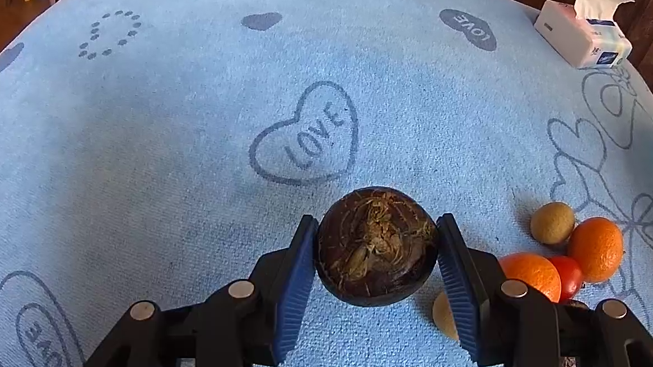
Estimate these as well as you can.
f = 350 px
Query: If the dark brown round fruit @ (376, 249) were moved to exactly where the small red fruit @ (569, 269) is, would it look smaller in the photo?
1) no
2) yes
Result: 2
Query: If the two vertical halves of the frame changed places, would the part of the blue cloth @ (155, 138) be found to the right of the centre line?
1) no
2) yes
Result: 2
Query: Would nudging the camera rightward bring the blue cloth @ (155, 138) closer to the middle of the view?
1) no
2) yes
Result: 1
Query: Along the camera's left-right direction, which way would the small red fruit @ (569, 269) have to move to get closer to the dark brown round fruit @ (376, 249): right or left?
1) left
2) right
Result: 1
